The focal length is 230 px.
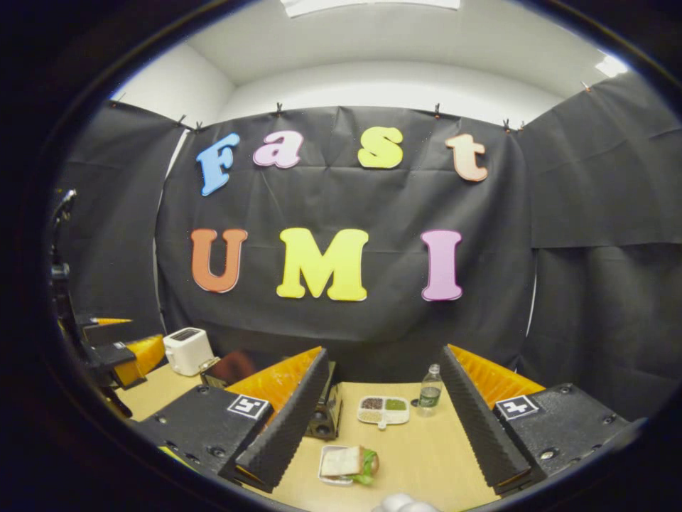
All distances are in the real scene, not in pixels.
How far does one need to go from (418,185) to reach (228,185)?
79.3cm

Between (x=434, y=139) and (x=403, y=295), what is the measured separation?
2.512 ft

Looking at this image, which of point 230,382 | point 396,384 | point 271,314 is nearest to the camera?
point 230,382

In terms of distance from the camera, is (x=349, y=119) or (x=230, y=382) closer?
(x=230, y=382)

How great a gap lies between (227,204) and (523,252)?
126.0cm

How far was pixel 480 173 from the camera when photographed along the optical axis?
0.776 m

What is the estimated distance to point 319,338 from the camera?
814 millimetres

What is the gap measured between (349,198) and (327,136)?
1.169ft

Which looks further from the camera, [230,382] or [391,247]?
[391,247]

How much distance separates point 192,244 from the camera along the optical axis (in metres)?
0.876

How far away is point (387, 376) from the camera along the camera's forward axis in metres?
0.765

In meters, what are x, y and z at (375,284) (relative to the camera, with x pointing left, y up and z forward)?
(-0.123, -0.118, 0.807)

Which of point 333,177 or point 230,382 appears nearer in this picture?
point 230,382

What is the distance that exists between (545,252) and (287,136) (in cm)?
122.5

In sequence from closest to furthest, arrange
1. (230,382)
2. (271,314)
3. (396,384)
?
1. (230,382)
2. (396,384)
3. (271,314)

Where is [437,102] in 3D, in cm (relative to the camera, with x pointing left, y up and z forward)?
(-44.7, 91.1, 84.4)

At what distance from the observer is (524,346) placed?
2.183 feet

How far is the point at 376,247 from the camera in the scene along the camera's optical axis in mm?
821

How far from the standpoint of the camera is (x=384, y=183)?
0.830 m

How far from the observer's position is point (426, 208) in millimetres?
800

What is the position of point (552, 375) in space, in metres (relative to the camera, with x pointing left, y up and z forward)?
(-0.759, -0.516, 0.447)

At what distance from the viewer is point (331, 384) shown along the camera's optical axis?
0.488 metres

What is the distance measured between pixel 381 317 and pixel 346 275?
8.53 inches
